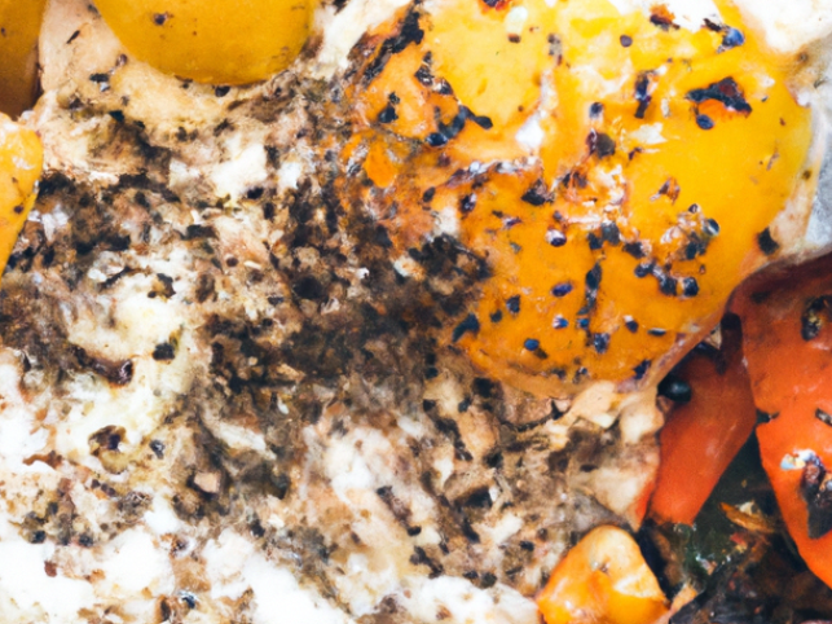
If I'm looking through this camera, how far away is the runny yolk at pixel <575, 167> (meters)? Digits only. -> 0.130
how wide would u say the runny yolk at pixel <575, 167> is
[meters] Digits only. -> 0.039
